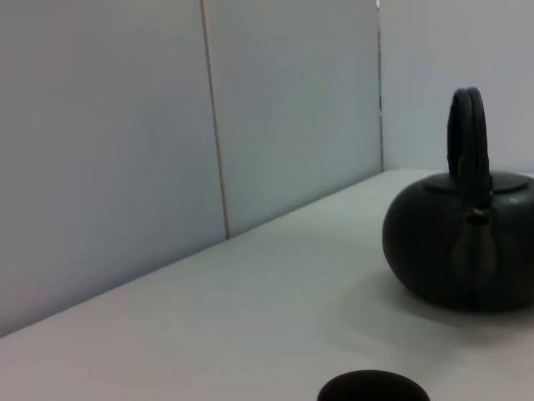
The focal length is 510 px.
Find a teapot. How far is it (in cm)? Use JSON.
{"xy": [463, 251], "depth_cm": 31.0}
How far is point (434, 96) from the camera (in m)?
0.807
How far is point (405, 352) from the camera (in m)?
0.321
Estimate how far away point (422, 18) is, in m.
0.786
